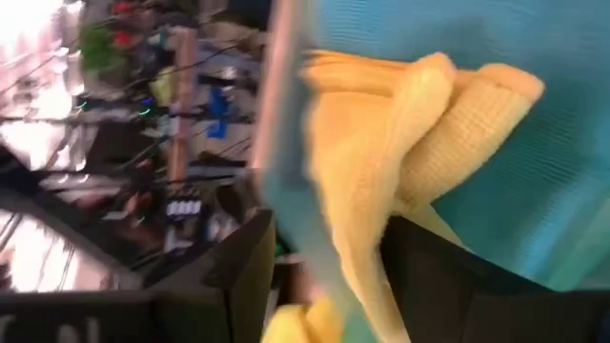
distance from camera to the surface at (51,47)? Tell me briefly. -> 273 centimeters.
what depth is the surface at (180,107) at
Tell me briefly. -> Estimated at 143 centimeters.
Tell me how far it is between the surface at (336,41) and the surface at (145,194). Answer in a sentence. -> I get 197 centimeters.
